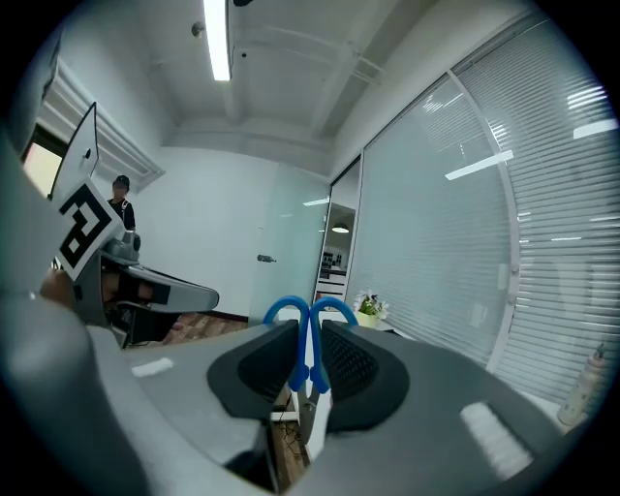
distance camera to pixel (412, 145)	0.79 metres
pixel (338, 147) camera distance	2.25 metres
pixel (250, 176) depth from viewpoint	2.04 metres
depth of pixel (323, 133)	2.50 metres
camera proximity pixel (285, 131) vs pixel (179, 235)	Pixel (179, 235)
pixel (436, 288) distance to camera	0.56 metres
